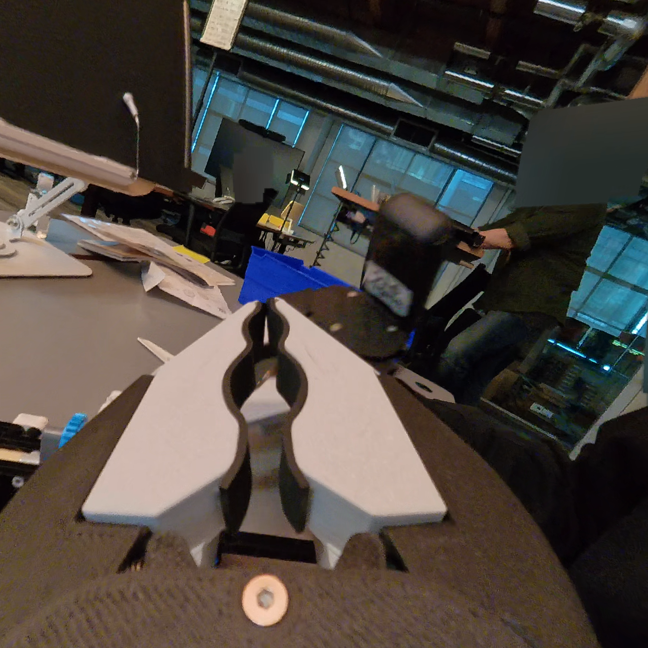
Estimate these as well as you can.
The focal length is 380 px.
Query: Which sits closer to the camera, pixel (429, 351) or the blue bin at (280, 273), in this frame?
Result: The blue bin at (280, 273).
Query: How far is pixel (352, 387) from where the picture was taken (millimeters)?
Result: Approx. 93 millimeters.
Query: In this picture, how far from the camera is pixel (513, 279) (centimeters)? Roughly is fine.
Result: Approx. 206 centimeters.
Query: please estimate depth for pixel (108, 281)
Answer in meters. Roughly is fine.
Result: Approx. 0.48 meters.
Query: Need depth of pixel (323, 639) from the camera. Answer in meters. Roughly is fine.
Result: Approx. 0.05 meters.
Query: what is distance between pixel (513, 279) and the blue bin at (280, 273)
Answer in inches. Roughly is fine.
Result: Approx. 68 inches.
